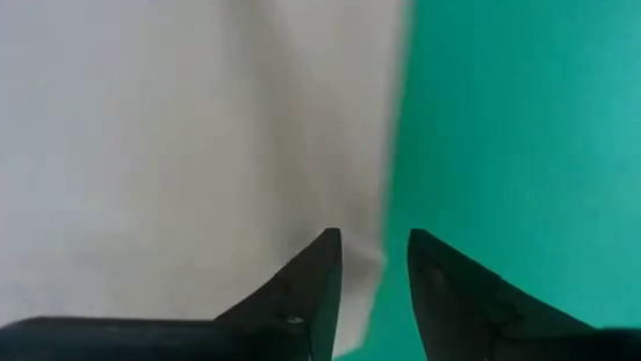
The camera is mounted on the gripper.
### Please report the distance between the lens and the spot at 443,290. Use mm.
Roughly 75 millimetres.

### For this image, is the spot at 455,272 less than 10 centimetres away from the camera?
Yes.

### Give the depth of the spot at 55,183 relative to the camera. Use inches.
Roughly 5.2 inches.

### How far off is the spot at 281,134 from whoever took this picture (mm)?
Roughly 129 millimetres.

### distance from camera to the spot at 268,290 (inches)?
Roughly 2.7 inches.

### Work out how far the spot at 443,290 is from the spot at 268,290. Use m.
Roughly 0.035 metres.

